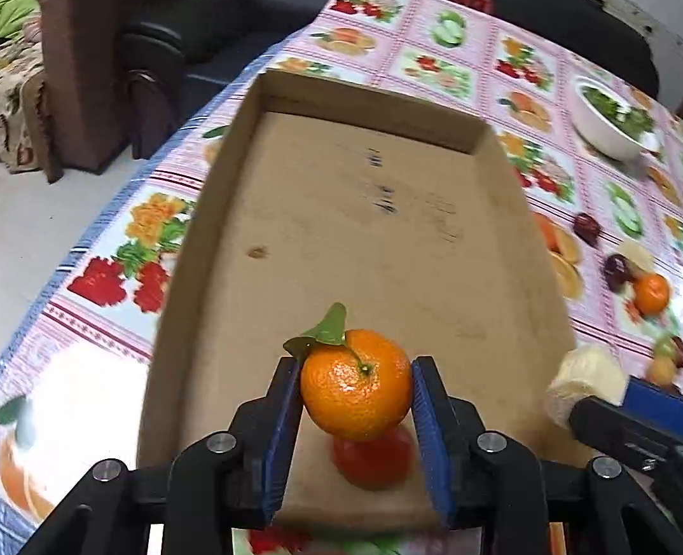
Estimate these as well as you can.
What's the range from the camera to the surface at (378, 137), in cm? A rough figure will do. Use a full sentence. The surface at (378, 137) lies at roughly 32 centimeters from the camera.
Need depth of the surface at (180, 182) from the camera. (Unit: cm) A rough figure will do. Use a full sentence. Relative to the camera, the surface at (180, 182) sits at a depth of 25 centimeters.
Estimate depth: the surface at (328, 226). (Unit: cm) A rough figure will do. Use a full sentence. The distance between the camera and the surface at (328, 226) comes out to 25 centimeters.
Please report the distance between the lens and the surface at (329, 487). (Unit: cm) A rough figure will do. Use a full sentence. In camera coordinates, the surface at (329, 487) has a depth of 16 centimeters.
